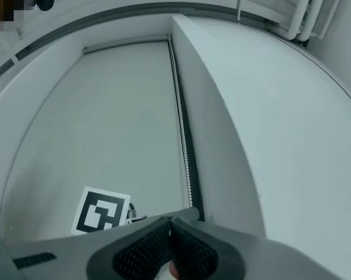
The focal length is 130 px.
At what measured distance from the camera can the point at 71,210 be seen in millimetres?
257

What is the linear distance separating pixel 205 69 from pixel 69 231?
19.57 inches

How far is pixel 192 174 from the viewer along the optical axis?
1.127ft

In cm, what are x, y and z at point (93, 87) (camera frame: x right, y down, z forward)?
(-40.4, -26.5, 55.1)

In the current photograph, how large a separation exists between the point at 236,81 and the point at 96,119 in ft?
1.511

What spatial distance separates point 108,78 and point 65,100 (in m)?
0.249

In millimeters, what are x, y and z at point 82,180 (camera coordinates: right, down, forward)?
(-267, 115, 306)

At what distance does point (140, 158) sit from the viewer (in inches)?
13.93

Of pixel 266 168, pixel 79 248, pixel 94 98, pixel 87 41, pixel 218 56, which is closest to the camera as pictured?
pixel 79 248

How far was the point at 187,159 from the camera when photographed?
366mm

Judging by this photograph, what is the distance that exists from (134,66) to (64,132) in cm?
51.6

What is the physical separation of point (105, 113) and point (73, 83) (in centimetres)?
43.0

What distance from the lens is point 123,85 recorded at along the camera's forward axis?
55.2 cm

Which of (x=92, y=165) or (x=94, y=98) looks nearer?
(x=92, y=165)

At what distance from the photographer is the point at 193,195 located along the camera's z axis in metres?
0.309

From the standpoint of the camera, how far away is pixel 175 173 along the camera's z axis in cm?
33.6

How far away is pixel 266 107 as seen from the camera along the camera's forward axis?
16.4 cm

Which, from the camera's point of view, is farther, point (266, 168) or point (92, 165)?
point (92, 165)

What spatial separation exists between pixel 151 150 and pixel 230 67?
285 millimetres

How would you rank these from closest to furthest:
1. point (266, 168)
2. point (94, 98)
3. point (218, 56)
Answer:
point (266, 168), point (218, 56), point (94, 98)

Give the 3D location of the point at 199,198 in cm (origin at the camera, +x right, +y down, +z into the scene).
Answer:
(6.2, 15.1, 31.0)

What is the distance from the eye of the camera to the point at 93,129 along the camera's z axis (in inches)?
16.06

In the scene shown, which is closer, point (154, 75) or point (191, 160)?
point (191, 160)
